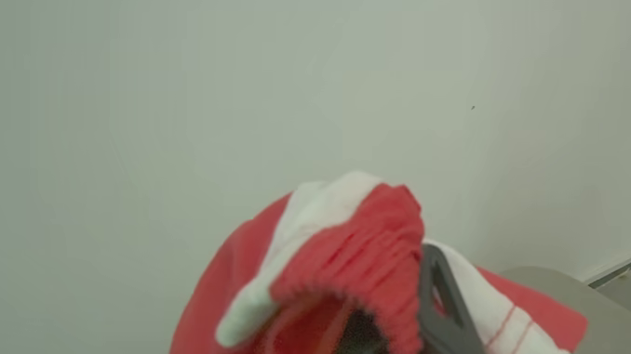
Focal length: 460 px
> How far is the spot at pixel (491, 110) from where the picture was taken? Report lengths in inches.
approximately 24.8 in
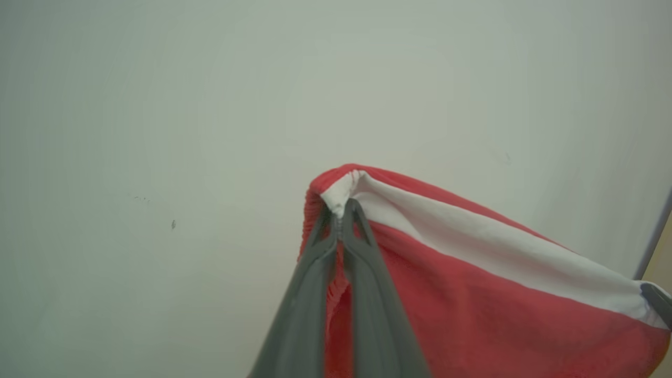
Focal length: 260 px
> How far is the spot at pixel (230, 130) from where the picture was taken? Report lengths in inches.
approximately 11.4 in
